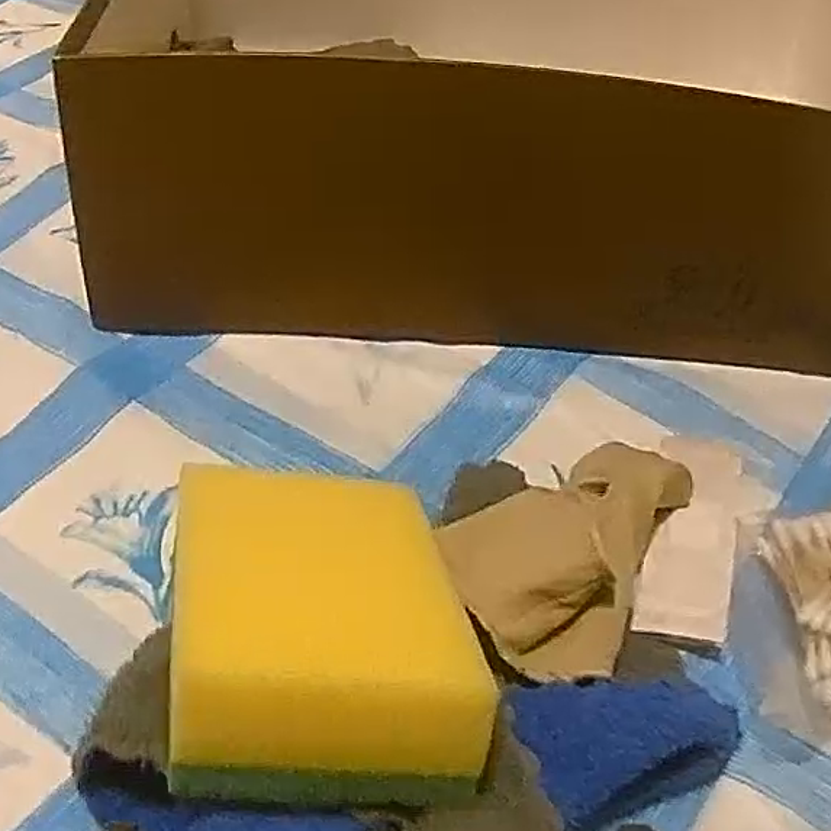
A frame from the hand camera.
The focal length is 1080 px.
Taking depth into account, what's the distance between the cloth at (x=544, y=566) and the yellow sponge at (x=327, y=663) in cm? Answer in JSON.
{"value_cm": 9.9}
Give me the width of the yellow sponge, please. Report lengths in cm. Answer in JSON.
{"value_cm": 6.8}
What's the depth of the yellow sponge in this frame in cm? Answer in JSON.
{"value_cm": 22.9}
